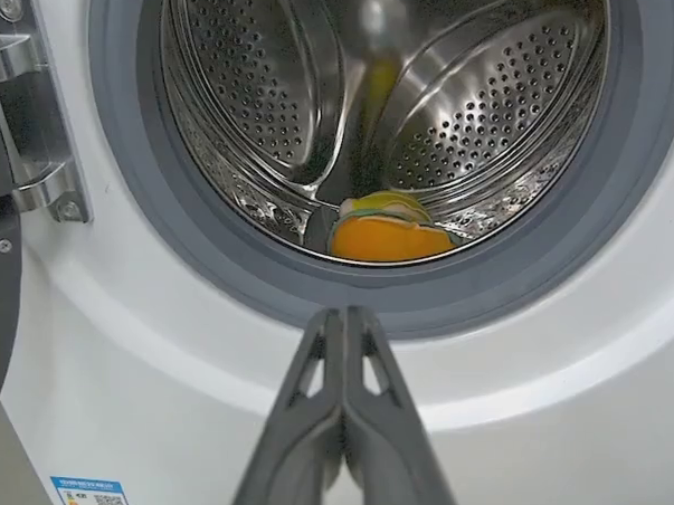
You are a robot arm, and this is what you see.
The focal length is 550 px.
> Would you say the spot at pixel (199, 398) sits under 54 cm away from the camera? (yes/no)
Yes.
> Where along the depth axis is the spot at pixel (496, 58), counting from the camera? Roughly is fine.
The z-distance from the camera to the spot at pixel (496, 58) is 67 cm.
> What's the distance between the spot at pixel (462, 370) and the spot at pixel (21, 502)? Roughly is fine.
The segment joining the spot at pixel (462, 370) and the spot at pixel (21, 502) has a length of 55 cm.
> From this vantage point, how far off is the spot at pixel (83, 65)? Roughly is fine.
The z-distance from the camera to the spot at pixel (83, 65) is 33 cm.
